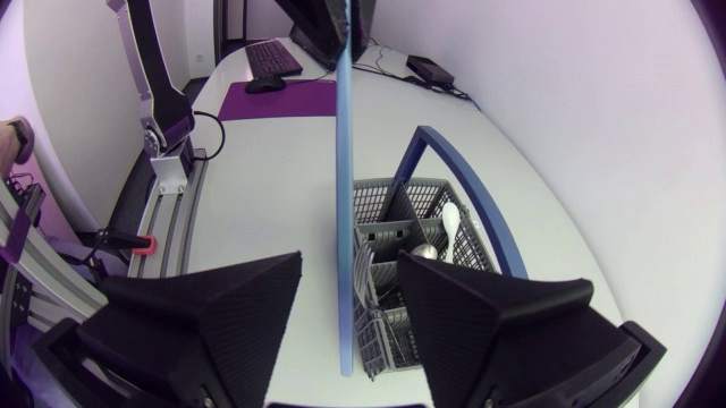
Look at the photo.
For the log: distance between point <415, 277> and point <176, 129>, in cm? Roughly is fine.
Approximately 37 centimeters.
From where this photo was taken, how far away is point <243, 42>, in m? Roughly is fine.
3.59 meters.
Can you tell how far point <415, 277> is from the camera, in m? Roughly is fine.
Point <415, 277> sits about 0.09 meters away.
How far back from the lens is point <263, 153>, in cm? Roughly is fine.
51 centimeters, roughly.
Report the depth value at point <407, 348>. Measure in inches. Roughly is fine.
Roughly 11 inches.
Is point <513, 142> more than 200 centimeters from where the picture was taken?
no
